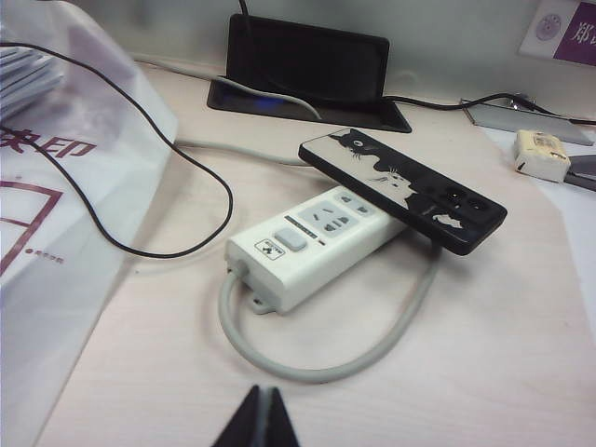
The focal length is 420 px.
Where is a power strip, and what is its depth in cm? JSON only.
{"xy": [296, 250], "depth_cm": 27.5}
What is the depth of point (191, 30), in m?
0.597
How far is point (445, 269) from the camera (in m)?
0.342
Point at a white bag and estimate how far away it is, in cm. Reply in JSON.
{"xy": [60, 267], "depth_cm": 25.4}
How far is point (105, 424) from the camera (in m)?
0.205
